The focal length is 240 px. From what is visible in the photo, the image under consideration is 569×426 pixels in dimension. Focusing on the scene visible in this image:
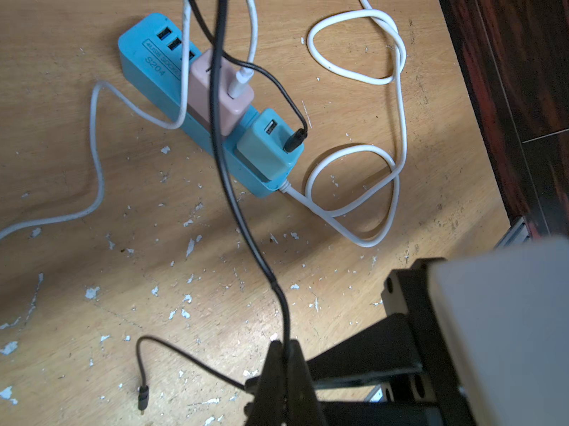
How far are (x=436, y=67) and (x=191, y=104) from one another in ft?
1.479

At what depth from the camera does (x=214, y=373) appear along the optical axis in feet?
0.662

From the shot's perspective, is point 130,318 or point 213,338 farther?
point 213,338

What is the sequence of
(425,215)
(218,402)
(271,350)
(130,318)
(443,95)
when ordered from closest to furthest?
(271,350) < (130,318) < (218,402) < (425,215) < (443,95)

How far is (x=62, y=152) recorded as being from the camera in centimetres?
17.1

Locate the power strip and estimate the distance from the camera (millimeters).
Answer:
(151,70), 177 millimeters

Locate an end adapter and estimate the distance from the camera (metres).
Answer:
(268, 147), 0.168 metres

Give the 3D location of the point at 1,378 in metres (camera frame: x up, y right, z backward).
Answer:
(-0.097, -0.177, -0.144)

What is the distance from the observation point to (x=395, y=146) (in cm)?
34.8

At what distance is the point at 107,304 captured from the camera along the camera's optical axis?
0.569 ft

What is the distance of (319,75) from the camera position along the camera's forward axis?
295 millimetres

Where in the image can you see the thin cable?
(249, 240)

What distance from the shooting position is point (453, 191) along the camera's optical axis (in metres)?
0.412

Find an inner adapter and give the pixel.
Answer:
(225, 99)

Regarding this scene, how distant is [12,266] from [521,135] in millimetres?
737

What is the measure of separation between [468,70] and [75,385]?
724 millimetres

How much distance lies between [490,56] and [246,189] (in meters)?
0.551

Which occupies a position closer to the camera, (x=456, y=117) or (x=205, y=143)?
(x=205, y=143)

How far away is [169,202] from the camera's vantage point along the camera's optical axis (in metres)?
0.201

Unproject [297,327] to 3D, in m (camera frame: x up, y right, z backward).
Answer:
(-0.111, 0.014, -0.245)

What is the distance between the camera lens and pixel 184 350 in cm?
19.4
